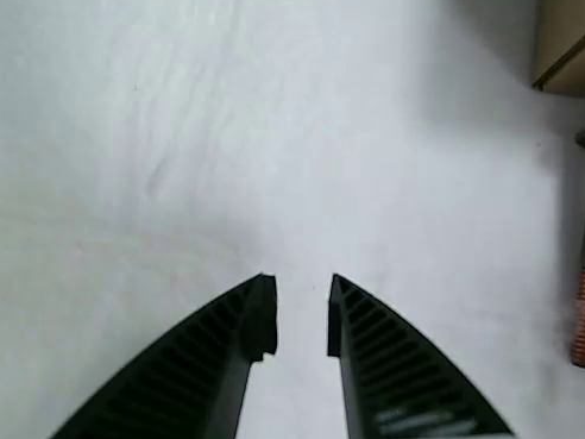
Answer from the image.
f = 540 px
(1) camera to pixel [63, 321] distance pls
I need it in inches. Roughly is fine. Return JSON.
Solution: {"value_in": 6}
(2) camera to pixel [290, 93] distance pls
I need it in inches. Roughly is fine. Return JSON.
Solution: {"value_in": 7}
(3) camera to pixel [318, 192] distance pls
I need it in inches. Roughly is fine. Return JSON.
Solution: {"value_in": 6}
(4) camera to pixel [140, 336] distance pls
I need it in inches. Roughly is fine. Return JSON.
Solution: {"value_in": 6}
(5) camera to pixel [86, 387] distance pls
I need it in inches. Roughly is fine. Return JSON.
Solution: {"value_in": 6}
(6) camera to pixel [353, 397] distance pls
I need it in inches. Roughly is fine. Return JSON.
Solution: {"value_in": 4}
